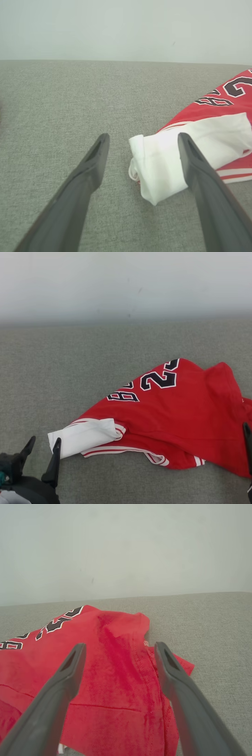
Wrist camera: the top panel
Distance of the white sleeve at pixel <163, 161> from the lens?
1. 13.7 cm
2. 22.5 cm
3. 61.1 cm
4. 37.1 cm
1
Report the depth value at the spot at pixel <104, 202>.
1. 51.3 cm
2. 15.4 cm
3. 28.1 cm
2
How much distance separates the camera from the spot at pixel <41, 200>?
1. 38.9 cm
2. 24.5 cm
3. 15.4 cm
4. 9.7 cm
3
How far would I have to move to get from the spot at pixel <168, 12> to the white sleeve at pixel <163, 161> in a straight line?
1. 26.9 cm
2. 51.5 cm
2
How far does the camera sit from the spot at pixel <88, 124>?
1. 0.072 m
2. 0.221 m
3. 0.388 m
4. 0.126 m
2
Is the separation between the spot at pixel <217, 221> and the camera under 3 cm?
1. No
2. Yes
1
